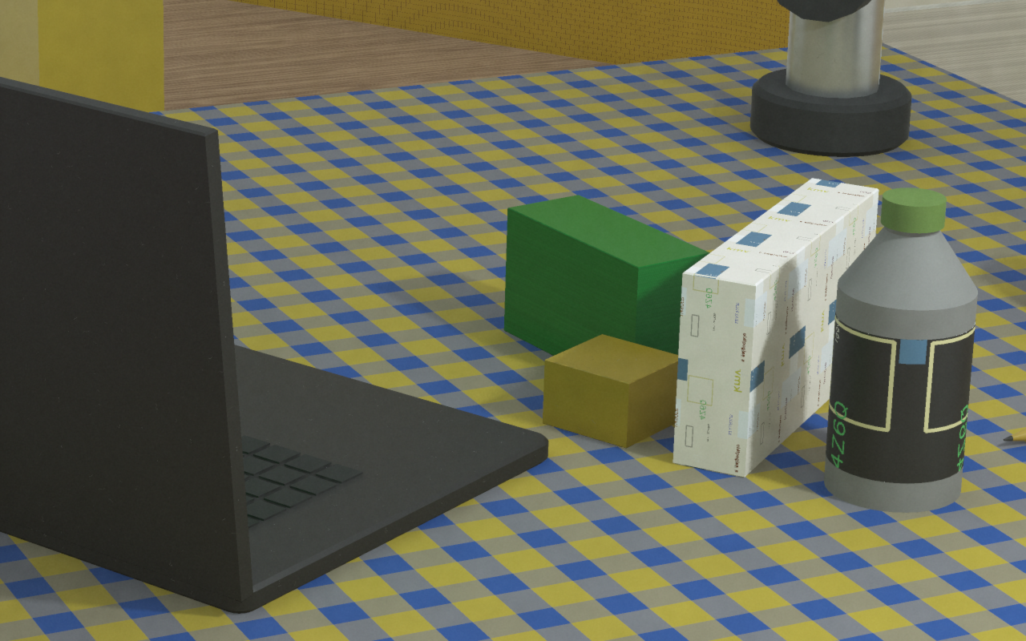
Question: does point (x=824, y=50) sit closer to the lens than the bottle located at (x=902, y=364) does
True or false?
Answer: False.

Question: does the box located at (x=765, y=326) sit closer to the lens than point (x=217, y=187) does
True or false?
Answer: False.

Question: does point (x=239, y=542) sit closer to the lens than the block located at (x=611, y=390) does
True or false?
Answer: True.

Question: I'd like to know the distance between the box located at (x=765, y=326) and point (x=239, y=542).
Answer: Around 31 cm.

